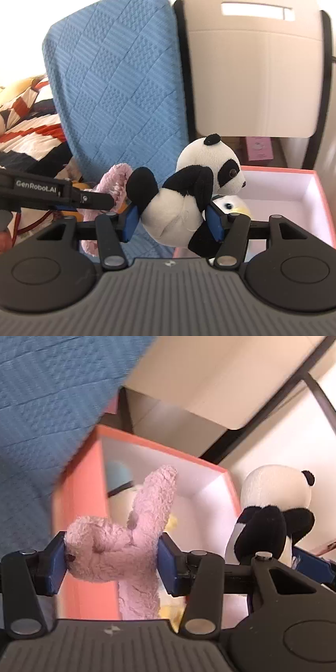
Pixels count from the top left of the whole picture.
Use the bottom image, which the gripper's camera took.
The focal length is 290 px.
- For my depth test, please say which of the box near (75,498) and the pink plush rabbit near (126,538) is the farther object.
1) the pink plush rabbit 2) the box
- 2
- For my depth test, please say which of the spot at (142,599) and the spot at (2,552) is the farther object.
1) the spot at (2,552) 2) the spot at (142,599)
- 1
- For my depth test, please say which of the spot at (280,606) and the spot at (4,340) is the farther object.
1) the spot at (4,340) 2) the spot at (280,606)
- 1
- For my depth test, please say which of the spot at (63,515) and the spot at (280,626) is the farther object.
1) the spot at (280,626) 2) the spot at (63,515)
- 2
- How far are the spot at (65,481) and the pink plush rabbit near (126,538) from each other?
1) 355mm 2) 1458mm 3) 2952mm 4) 720mm
- 1
- distance the spot at (280,606) and the box near (75,498)
1) 623mm 2) 389mm 3) 997mm
- 2
- Guess how far the spot at (65,481) is from the lens.
1) 457mm 2) 269mm
- 1
- how far is it the spot at (142,599) to the spot at (4,340)
1) 552mm 2) 152mm 3) 290mm 4) 80mm
- 3
